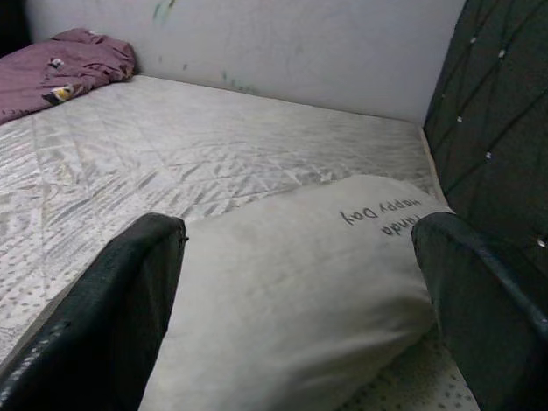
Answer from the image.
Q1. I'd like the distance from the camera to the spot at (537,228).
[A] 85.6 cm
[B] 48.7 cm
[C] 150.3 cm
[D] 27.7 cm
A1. [B] 48.7 cm

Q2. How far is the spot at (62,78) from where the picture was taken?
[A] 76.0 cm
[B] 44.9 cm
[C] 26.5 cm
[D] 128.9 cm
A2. [D] 128.9 cm

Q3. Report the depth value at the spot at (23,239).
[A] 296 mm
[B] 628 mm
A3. [B] 628 mm

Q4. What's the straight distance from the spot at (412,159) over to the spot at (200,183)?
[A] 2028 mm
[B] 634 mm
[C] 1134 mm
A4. [B] 634 mm

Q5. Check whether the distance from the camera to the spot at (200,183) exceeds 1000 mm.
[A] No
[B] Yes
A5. [A] No

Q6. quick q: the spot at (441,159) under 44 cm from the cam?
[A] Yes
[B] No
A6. [B] No

